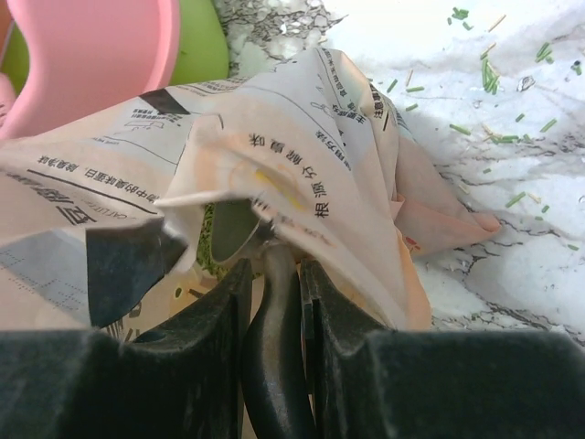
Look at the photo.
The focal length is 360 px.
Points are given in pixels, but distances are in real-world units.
The distance from point (x=495, y=279) to point (x=116, y=61) is 27 centimeters.
In this image, the depth of point (x=116, y=61) is roughly 24 centimeters.
Along the optical axis, point (x=428, y=178) is offset behind point (x=335, y=66) by 4 centimeters.
From the viewpoint of this photo, point (x=76, y=34) is 22 centimeters away.
